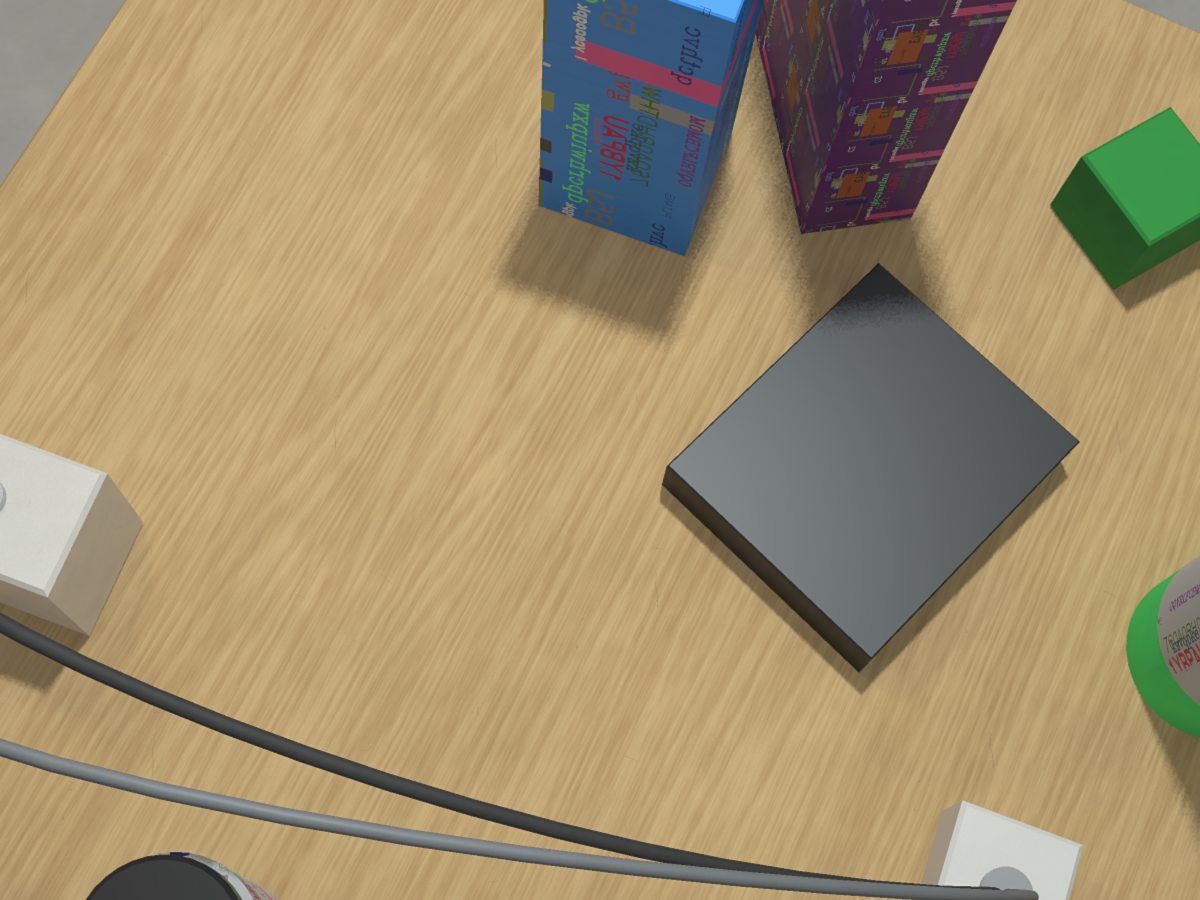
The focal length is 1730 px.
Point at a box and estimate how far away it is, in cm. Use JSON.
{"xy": [867, 465], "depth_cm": 75.7}
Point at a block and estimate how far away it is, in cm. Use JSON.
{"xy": [1135, 198], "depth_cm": 77.9}
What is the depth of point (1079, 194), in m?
0.804
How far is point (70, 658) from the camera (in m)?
0.534
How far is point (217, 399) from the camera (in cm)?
78.4
